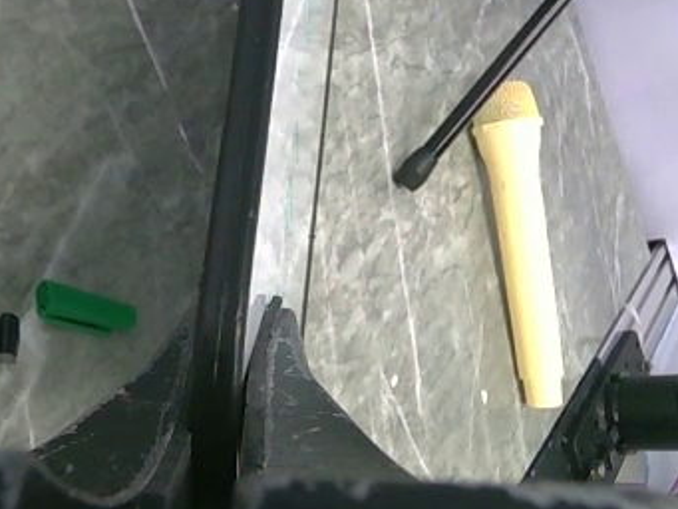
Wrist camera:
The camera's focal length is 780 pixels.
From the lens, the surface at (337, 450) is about 8.2 cm away.
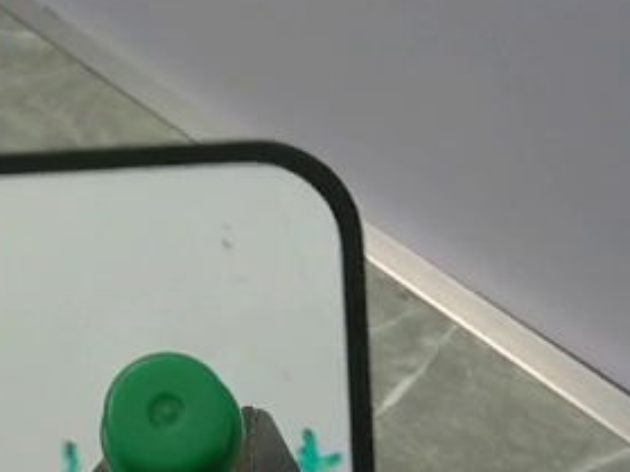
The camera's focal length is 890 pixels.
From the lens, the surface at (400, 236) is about 46.9 cm away.
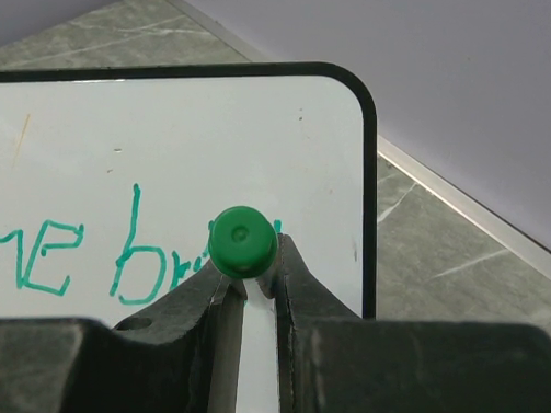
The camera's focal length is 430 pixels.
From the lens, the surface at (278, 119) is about 18.6 cm away.
